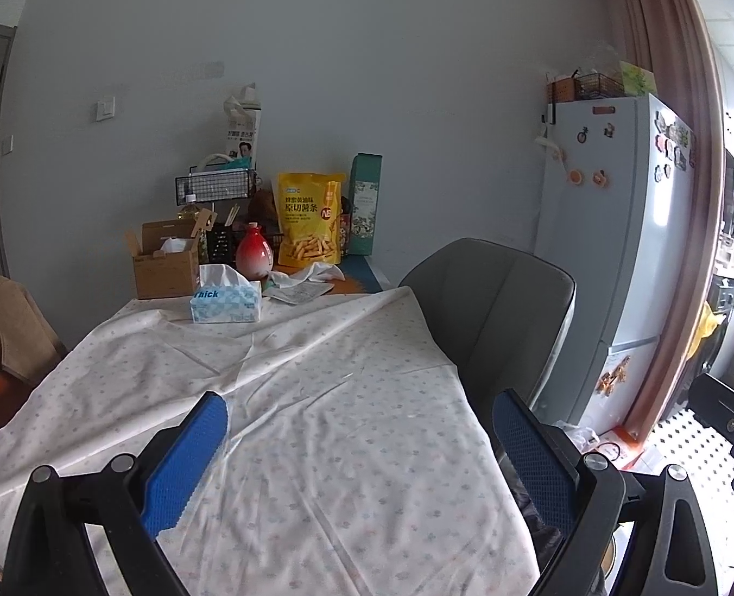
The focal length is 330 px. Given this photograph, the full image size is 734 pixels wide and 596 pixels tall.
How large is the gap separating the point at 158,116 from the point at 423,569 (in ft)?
4.686

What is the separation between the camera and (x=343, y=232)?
3.563 ft

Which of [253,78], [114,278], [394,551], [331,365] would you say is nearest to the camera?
[394,551]

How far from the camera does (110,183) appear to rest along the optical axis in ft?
3.210

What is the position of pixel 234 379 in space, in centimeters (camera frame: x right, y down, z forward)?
(-19.1, 11.8, 44.9)

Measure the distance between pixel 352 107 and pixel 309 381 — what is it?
0.995 m

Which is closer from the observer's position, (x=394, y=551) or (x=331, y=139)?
(x=394, y=551)

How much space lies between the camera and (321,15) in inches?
35.27

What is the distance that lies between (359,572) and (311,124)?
3.983 feet

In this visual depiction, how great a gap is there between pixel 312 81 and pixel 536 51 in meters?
0.978

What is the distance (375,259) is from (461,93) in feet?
2.455

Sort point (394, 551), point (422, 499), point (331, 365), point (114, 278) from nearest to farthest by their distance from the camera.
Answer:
point (394, 551) < point (422, 499) < point (331, 365) < point (114, 278)

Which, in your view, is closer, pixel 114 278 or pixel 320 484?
pixel 320 484

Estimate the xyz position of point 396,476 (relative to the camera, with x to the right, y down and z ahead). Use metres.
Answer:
(0.033, 0.193, 0.324)

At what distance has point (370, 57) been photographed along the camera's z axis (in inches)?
39.09

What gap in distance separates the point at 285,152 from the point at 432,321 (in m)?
0.776

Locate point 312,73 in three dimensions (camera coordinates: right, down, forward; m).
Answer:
(-0.187, -0.803, 0.985)

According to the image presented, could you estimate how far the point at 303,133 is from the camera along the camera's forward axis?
1.068 m

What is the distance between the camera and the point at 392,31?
958 millimetres

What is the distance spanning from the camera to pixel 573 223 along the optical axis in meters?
1.077

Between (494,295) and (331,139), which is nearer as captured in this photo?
(494,295)

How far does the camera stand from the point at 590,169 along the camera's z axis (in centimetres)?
94.3

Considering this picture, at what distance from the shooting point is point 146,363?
463mm
